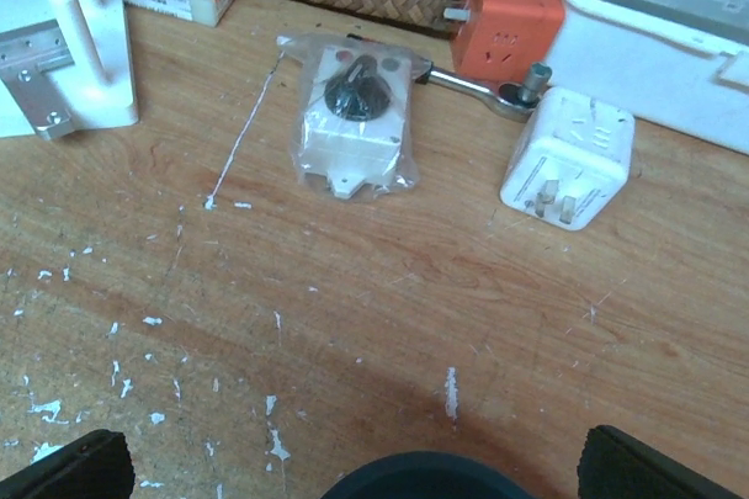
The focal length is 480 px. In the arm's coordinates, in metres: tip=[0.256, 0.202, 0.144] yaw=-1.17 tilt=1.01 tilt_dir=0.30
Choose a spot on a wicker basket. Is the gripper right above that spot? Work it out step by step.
Wicker basket: pixel (417, 11)
Going straight down, the gripper lands at: (327, 493)
Gap right in the image: about 0.059 m
Gap up in the image: about 0.339 m
Image right, in the arm's axes = (cos(yaw), sin(yaw)) = (cos(-1.17), sin(-1.17)) = (0.390, -0.921)
Image up, in the arm's axes = (-sin(yaw), cos(yaw)) = (0.921, 0.390)
Move = gap right * image right + gap up * image up = 0.059 * (0.390, -0.921) + 0.339 * (0.921, 0.390) = (0.335, 0.078) m
Goal = tip + move = (0.256, 0.202) + (0.335, 0.078) = (0.591, 0.280) m
Length of the move = sqrt(0.335^2 + 0.078^2) = 0.344 m
Lined up (within 0.02 m)? 0.344 >= 0.02, so no
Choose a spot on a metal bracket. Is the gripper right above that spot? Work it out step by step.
Metal bracket: pixel (25, 53)
Going straight down, the gripper lands at: (327, 493)
Gap right in the image: about -0.182 m
Gap up in the image: about 0.236 m
Image right, in the arm's axes = (cos(yaw), sin(yaw)) = (cos(-1.17), sin(-1.17)) = (0.390, -0.921)
Image up, in the arm's axes = (-sin(yaw), cos(yaw)) = (0.921, 0.390)
Move = gap right * image right + gap up * image up = -0.182 * (0.390, -0.921) + 0.236 * (0.921, 0.390) = (0.146, 0.260) m
Goal = tip + move = (0.256, 0.202) + (0.146, 0.260) = (0.402, 0.462) m
Length of the move = sqrt(0.146^2 + 0.260^2) = 0.298 m
Lined up (within 0.02 m)? 0.298 >= 0.02, so no
